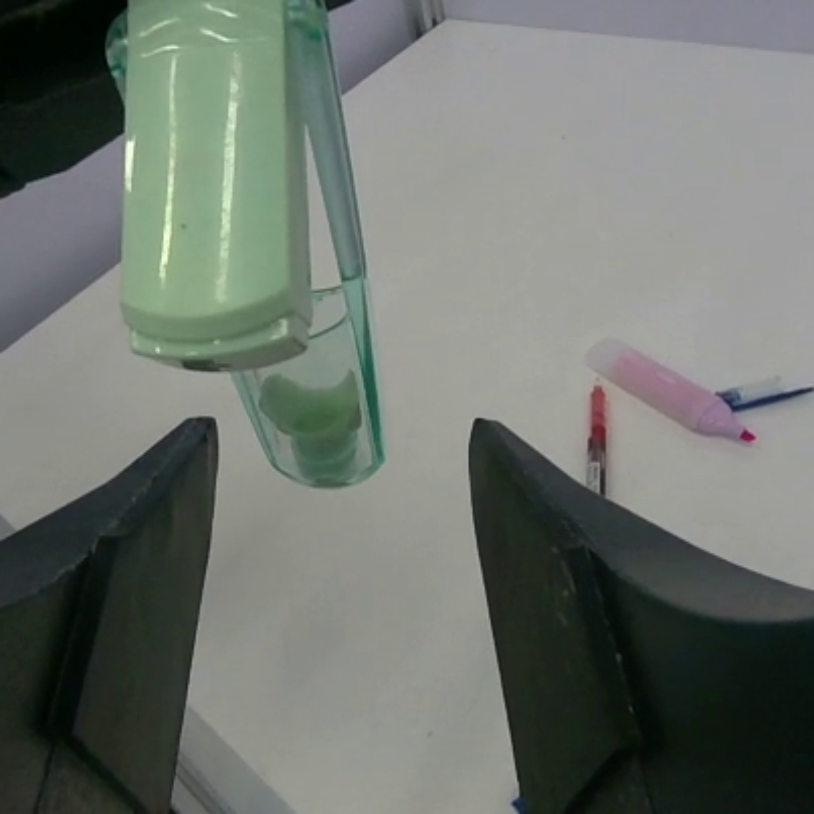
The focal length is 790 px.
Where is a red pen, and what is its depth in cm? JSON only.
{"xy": [598, 445], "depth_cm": 43.2}
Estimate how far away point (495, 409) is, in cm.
47.6
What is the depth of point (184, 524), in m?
0.124
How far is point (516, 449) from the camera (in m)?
0.125
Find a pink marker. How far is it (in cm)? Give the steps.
Position in the image: (697, 409)
Edge pixels: (590, 349), (754, 440)
Size in pixels = √((754 − 590)² + (440 − 349)²) = 188 px
Real size ≈ 10.6 cm
Depth = focal length × real size ÷ size in pixels = 790 × 10.6 ÷ 188 = 44.5 cm
